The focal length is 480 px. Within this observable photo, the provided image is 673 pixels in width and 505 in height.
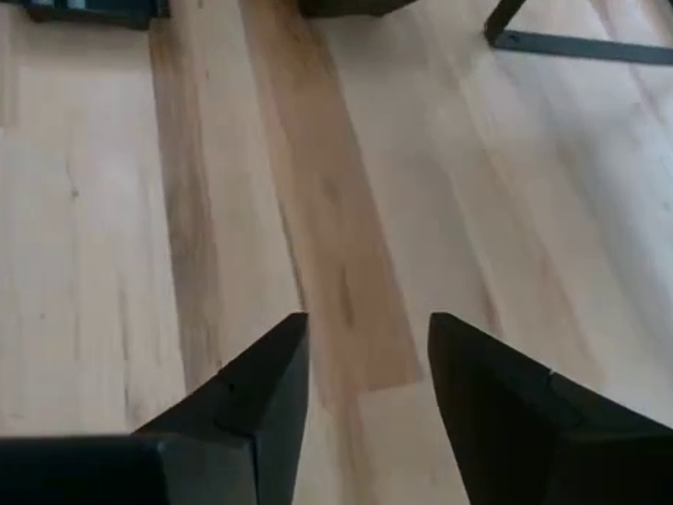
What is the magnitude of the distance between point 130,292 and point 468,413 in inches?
4.81

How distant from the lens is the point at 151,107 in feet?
0.63

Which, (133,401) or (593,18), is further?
(593,18)

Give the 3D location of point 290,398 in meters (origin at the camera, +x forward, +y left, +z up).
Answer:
(0.079, 0.008, -0.024)

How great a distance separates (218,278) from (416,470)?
9.8cm

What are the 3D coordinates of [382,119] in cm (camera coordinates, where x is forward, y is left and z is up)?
(23.2, -2.2, 6.5)

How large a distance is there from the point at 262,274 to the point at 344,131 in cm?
8.3

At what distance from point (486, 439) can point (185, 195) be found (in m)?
0.14

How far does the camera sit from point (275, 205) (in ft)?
0.63

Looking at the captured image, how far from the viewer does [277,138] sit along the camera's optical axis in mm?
207

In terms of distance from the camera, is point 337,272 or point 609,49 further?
point 609,49

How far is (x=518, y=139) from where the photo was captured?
0.26 m

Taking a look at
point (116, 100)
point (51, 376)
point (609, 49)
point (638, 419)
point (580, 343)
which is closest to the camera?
point (638, 419)

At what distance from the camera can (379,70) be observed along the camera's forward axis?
0.25 meters

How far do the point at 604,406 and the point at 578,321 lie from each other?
6.83 inches

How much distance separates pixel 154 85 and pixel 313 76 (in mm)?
74

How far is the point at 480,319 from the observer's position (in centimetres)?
20.4

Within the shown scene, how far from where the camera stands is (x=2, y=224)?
0.16 m

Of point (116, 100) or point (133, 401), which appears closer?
point (133, 401)

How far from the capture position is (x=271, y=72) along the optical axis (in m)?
0.22

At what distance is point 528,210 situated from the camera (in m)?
0.24

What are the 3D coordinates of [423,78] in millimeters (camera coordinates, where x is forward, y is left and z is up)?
(254, -46, 93)

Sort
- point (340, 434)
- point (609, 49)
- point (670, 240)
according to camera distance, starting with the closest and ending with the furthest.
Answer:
point (340, 434) < point (670, 240) < point (609, 49)
